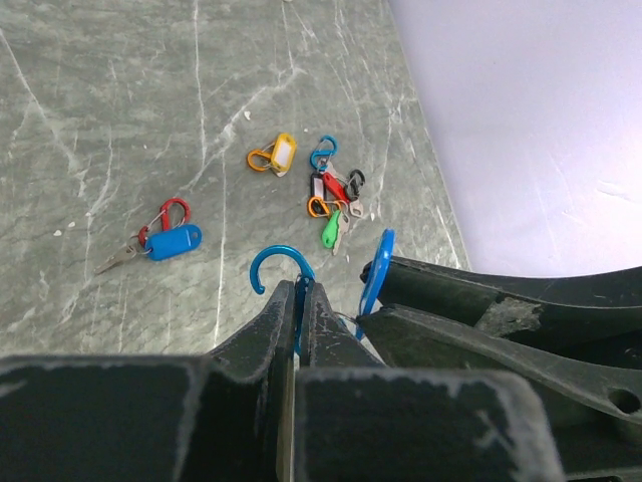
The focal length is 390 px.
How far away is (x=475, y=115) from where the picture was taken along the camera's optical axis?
0.63 meters

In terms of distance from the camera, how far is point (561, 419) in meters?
0.13

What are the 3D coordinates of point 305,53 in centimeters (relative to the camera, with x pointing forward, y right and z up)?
(47.7, -1.8, 23.1)

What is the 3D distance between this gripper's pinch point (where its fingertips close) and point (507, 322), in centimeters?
7.4

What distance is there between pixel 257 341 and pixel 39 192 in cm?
26.0

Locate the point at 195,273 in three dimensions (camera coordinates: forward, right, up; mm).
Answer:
(328, -104, -25)

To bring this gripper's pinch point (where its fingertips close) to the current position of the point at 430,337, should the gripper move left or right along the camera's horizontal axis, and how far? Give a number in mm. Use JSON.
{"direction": "right", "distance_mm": 34}

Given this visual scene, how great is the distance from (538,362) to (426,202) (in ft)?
1.58

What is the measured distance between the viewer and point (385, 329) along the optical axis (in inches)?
4.98

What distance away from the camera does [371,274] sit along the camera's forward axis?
5.00 inches

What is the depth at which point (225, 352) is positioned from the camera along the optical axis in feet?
0.27

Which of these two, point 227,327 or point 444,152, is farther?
point 444,152

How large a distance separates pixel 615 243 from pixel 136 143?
0.60 m

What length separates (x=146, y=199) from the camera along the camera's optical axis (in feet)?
1.03

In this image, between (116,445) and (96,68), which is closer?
(116,445)

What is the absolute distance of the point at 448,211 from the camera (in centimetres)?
62.0

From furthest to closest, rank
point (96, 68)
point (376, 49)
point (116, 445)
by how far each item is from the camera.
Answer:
point (376, 49), point (96, 68), point (116, 445)

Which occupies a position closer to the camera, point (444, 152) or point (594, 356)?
point (594, 356)

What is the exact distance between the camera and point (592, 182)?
21.10 inches

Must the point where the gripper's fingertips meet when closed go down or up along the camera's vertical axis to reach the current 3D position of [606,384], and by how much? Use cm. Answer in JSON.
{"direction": "down", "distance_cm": 2.5}

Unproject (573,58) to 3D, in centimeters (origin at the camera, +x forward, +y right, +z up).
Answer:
(52.4, 34.2, 24.9)

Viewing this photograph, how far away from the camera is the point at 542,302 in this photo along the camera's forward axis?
14.6 cm

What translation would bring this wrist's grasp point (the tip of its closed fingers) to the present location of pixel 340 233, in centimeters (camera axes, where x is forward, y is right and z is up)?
(29.6, 2.2, 3.0)

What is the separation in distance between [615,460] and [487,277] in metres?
0.07

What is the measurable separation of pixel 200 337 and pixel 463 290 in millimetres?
237

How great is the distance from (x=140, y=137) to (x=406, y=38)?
54.5 cm

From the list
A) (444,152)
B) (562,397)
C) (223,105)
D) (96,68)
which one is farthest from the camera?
(444,152)
